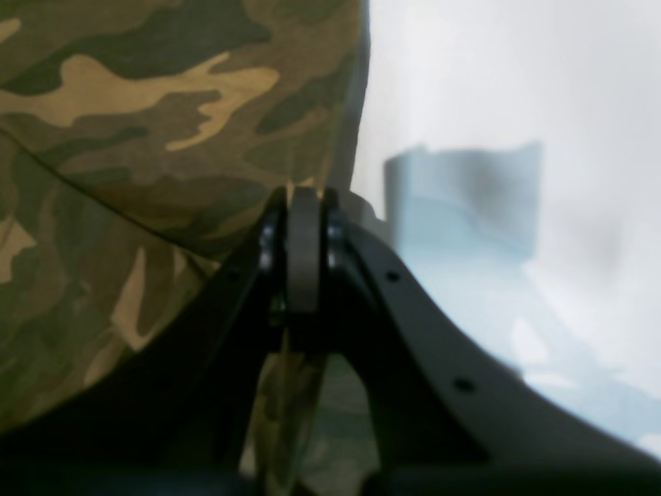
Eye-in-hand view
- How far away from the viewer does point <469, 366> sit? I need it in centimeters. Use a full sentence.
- Point <469, 366> has a depth from the camera of 6.1 cm.
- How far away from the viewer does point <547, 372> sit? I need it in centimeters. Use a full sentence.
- Point <547, 372> has a depth from the camera of 11.9 cm.
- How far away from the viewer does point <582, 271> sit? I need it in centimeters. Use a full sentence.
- Point <582, 271> has a depth from the camera of 10.7 cm.
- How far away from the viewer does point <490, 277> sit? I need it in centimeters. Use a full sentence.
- Point <490, 277> has a depth from the camera of 11.4 cm.
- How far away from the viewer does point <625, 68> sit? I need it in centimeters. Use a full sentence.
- Point <625, 68> has a depth from the camera of 9.1 cm.
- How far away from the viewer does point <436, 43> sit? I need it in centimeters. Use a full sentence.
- Point <436, 43> has a depth from the camera of 9.8 cm.
